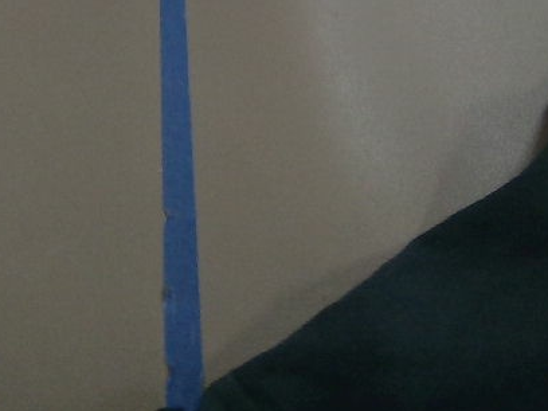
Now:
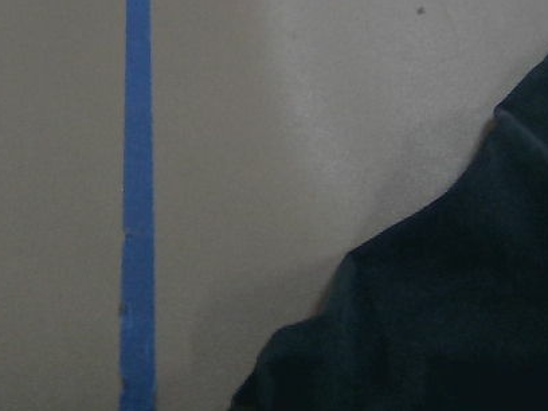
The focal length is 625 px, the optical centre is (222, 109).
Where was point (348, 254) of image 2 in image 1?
[400, 239]
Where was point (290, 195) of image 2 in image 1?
[338, 177]
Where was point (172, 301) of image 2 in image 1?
[217, 286]
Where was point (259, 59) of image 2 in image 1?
[301, 38]
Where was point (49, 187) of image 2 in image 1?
[86, 167]
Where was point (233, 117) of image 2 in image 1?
[275, 97]
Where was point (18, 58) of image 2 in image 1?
[51, 35]
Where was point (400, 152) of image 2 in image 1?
[452, 134]
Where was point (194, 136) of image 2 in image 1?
[235, 116]
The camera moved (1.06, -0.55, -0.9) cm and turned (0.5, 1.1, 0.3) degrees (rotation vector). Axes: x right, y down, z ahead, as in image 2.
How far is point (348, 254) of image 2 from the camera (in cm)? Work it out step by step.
Match in image 1: (400, 239)
Lens distortion: small
With the camera's turn undone = (400, 239) rotated by (-0.5, -1.1, -0.3) degrees = (388, 243)
Shift in x = 388 - 348 = 40 px
Pixels from centre = 388 - 222 = 166 px
Depth = (focal length * move right - pixels from centre * move ahead) / shift = (625 * 1.06 - 166 * (-0.9)) / 40 = (662.5 - (-149.4)) / 40 = 811.9 / 40 = 20.3 cm
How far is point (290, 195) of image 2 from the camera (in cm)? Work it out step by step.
Match in image 1: (338, 177)
Lens distortion: small
With the camera's turn undone = (338, 177) rotated by (-0.5, -1.1, -0.3) degrees = (326, 182)
Shift in x = 326 - 290 = 36 px
Pixels from centre = 326 - 222 = 104 px
Depth = (focal length * move right - pixels from centre * move ahead) / shift = (625 * 1.06 - 104 * (-0.9)) / 36 = (662.5 - (-93.6)) / 36 = 756.1 / 36 = 21.0 cm
